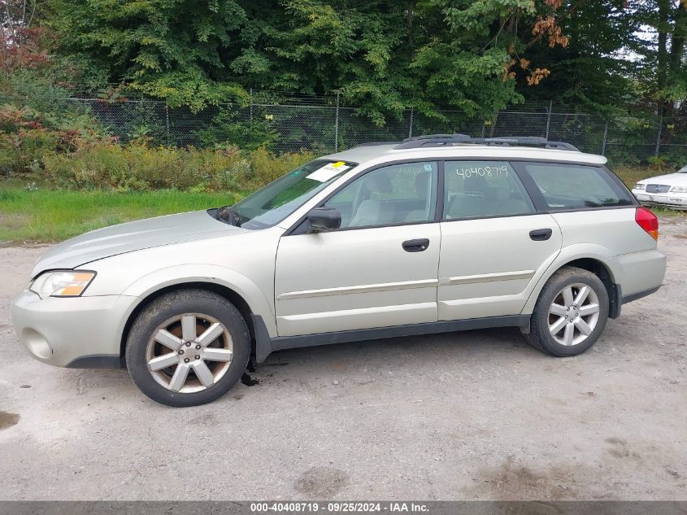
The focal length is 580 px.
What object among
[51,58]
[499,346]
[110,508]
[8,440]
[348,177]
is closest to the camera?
[110,508]

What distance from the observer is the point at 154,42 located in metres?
15.8

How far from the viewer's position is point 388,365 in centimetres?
455

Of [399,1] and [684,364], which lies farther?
[399,1]

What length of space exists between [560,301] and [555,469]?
1824 millimetres

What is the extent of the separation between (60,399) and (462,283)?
9.55 ft

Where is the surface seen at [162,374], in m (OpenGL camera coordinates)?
(-1.18, -0.76, -3.76)

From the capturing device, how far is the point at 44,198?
1112 cm

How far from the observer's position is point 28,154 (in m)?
13.2

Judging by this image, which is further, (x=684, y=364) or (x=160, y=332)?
(x=684, y=364)

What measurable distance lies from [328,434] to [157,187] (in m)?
10.8

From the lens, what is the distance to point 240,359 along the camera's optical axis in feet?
12.6

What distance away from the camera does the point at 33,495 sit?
286 cm

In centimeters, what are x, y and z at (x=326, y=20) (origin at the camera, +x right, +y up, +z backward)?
(-49, 678, -1664)

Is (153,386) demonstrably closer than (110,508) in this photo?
No

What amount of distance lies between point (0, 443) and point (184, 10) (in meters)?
15.6

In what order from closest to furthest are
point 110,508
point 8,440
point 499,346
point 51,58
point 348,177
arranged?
point 110,508 < point 8,440 < point 348,177 < point 499,346 < point 51,58

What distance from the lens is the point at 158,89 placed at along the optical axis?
51.3 ft

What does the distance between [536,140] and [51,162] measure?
11.0 meters

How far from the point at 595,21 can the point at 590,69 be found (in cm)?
161

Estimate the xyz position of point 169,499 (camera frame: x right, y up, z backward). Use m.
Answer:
(-0.86, -1.19, -2.85)

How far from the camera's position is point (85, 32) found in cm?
1698

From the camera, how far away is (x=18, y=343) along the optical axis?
480 centimetres
